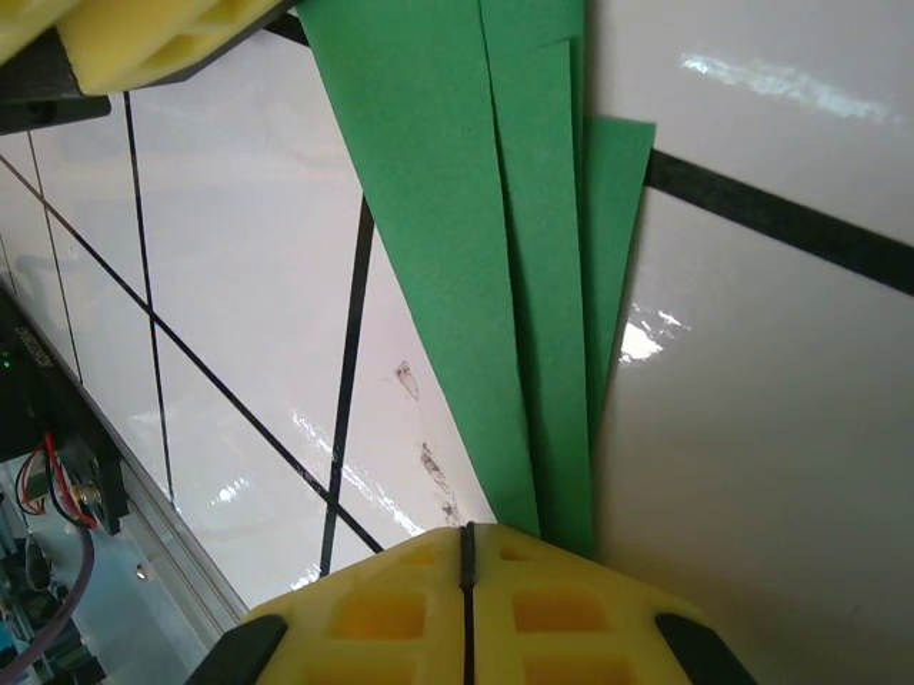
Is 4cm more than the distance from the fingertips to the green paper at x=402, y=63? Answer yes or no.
No
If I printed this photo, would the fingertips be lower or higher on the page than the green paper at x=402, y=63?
Lower
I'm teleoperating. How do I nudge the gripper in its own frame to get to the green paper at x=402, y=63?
Left 1.0cm, up 7.3cm and forward 2.1cm
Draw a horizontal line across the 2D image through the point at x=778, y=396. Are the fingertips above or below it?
Below
